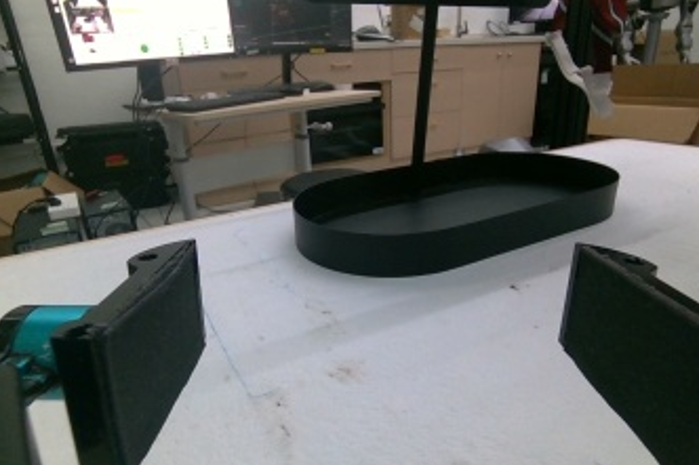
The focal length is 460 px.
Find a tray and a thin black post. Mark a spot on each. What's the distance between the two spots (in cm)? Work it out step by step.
Tray: pixel (415, 219), depth ~ 42.3 cm
Thin black post: pixel (422, 83), depth ~ 41.6 cm
Gap across the image ~ 12.5 cm
Depth gap = 42.3 - 41.6 = 0.7 cm
Straight-line distance = sqrt(gap across the image**2 + depth gap**2) = sqrt(12.5**2 + 0.7**2) = 12.5 cm
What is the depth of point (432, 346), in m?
0.238
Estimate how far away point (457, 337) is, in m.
0.244
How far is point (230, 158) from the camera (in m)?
2.015
